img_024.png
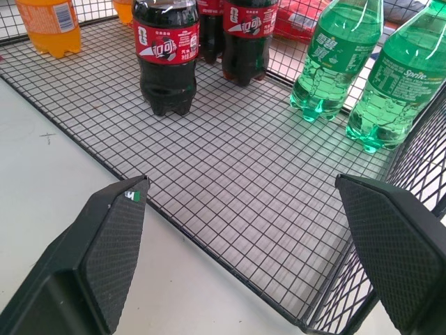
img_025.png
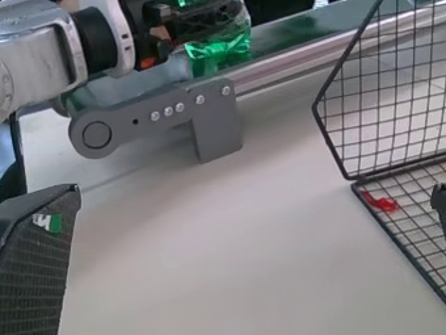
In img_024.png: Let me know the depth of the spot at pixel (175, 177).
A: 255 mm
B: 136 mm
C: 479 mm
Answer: A
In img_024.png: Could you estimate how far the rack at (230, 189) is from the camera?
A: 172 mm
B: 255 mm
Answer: B
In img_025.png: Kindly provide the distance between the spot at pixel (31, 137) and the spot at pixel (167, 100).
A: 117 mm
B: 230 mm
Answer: B
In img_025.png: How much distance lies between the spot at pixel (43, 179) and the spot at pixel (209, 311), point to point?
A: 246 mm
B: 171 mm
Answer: A
